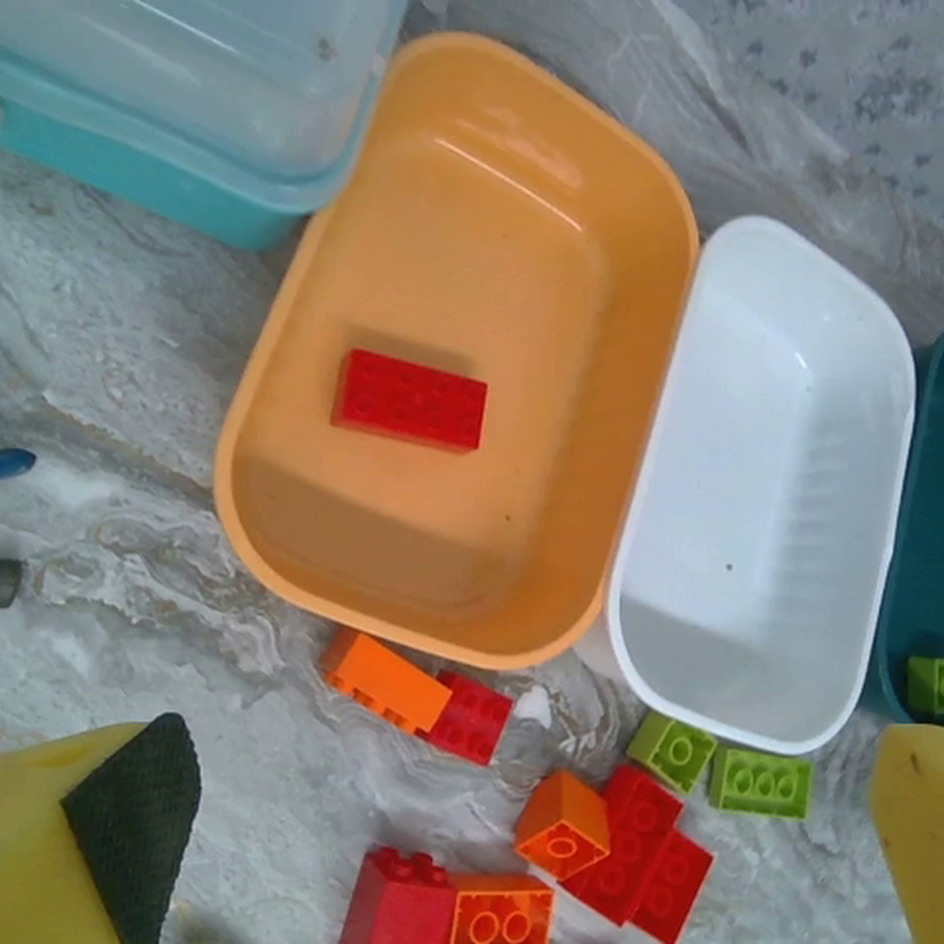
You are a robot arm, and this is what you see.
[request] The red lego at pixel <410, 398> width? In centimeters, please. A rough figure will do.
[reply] roughly 3 cm
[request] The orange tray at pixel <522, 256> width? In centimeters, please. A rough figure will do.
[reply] roughly 16 cm
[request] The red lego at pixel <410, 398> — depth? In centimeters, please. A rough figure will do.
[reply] Close to 33 cm.
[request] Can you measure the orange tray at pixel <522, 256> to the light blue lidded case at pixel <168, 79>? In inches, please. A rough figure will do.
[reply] 8 in
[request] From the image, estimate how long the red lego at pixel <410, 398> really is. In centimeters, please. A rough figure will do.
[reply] Probably 6 cm.
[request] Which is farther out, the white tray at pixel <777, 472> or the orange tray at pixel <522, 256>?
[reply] The white tray is the farther one.
